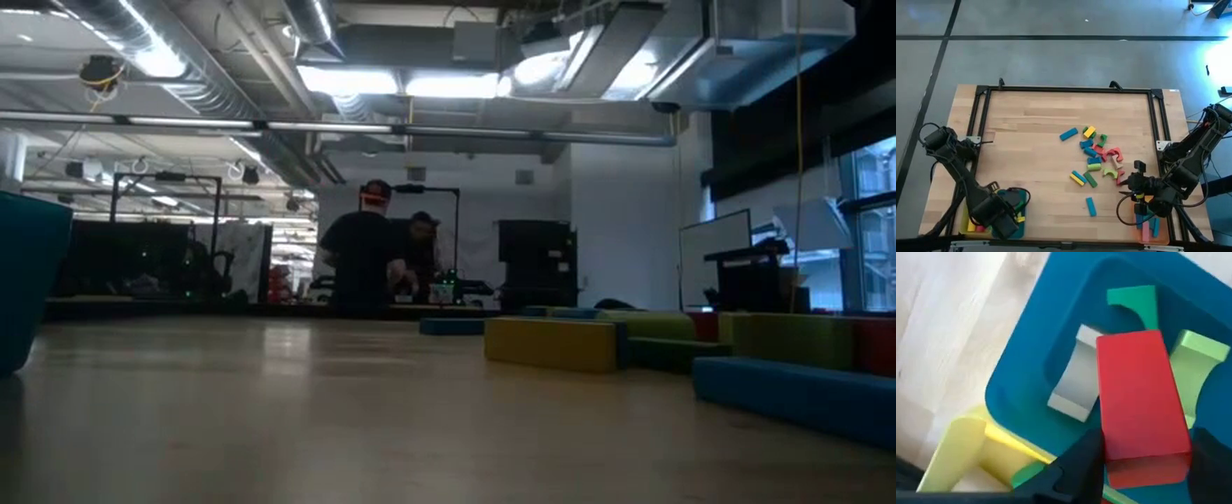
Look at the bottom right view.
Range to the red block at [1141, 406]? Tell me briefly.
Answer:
Approximately 10.2 centimeters.
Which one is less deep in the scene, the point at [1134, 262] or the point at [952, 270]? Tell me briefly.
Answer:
Looks like the point at [1134, 262].
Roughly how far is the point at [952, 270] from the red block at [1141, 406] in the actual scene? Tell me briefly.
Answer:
About 18.7 centimeters, straight-line.
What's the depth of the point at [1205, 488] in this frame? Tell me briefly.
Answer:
Approximately 7.5 centimeters.
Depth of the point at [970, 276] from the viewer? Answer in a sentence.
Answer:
Its depth is about 22.4 centimeters.
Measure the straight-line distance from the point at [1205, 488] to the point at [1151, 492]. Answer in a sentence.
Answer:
It's about 11.4 centimeters.
